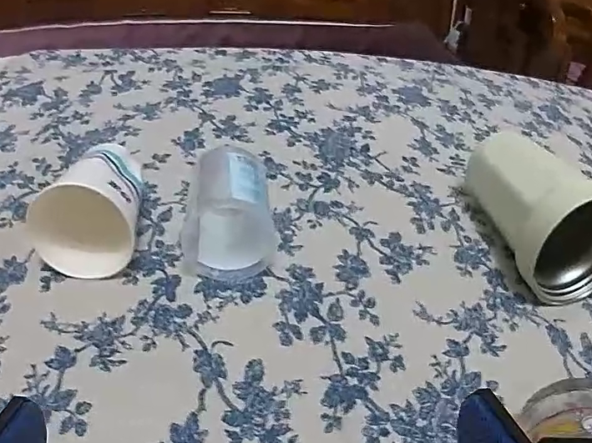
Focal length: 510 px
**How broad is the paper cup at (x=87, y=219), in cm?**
Just about 9 cm.

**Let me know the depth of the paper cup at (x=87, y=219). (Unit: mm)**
305 mm or so.

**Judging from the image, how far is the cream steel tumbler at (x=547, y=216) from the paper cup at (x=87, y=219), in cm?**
Just about 29 cm.

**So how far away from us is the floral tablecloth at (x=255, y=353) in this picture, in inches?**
11 in or so.

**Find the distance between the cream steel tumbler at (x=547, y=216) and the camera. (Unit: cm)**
Somewhere near 29 cm.

